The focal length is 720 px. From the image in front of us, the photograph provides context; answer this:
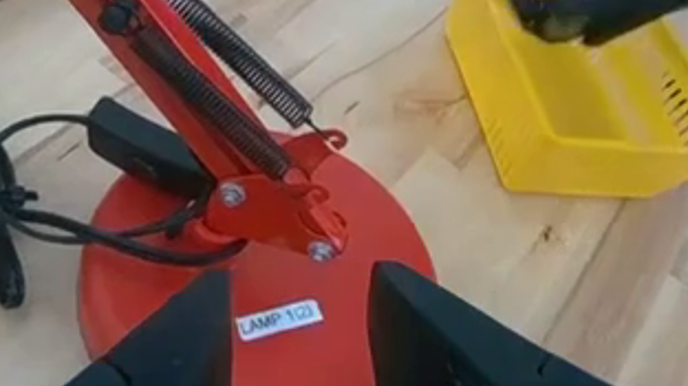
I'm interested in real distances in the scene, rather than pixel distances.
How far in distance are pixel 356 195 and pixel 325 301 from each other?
0.186 feet

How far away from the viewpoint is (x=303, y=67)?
0.40m

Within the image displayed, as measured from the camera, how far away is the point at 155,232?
0.843 ft

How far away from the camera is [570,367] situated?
0.251 ft

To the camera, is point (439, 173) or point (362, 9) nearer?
point (439, 173)

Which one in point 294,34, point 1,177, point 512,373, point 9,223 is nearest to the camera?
point 512,373

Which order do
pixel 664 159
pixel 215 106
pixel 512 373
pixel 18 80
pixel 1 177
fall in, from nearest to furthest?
pixel 512 373
pixel 215 106
pixel 1 177
pixel 18 80
pixel 664 159

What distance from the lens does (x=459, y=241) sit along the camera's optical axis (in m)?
0.36

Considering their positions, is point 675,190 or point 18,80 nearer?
point 18,80

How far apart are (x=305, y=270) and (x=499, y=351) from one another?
211 millimetres

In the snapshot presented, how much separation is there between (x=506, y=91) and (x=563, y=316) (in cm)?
11.6

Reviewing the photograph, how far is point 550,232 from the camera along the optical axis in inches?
14.92

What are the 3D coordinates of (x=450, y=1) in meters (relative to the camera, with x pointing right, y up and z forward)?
(0.068, 0.126, 0.477)

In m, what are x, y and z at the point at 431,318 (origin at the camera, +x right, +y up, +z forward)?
(0.010, -0.015, 0.087)

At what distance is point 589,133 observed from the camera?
0.43m

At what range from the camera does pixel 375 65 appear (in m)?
0.42

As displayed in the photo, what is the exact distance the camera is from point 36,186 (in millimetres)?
299

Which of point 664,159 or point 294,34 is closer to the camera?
point 664,159

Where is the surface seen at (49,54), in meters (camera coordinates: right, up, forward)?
(-0.150, 0.071, 0.345)

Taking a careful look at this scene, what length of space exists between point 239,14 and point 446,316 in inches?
13.69

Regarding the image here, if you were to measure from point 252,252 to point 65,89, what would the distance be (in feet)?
0.45

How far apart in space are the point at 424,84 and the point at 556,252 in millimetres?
118

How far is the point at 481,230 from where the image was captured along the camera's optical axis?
36.6 centimetres
